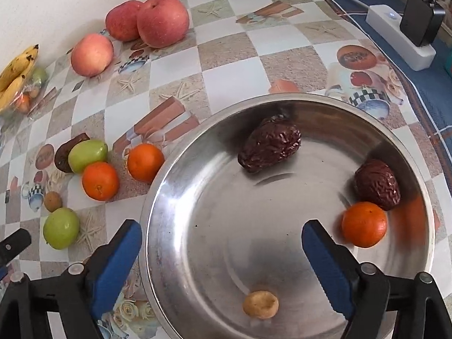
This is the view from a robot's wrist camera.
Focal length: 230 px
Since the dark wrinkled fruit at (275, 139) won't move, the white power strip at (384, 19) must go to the left in the image to meet it.
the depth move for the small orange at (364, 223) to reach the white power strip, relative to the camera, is farther
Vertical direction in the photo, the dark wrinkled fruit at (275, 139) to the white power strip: up.
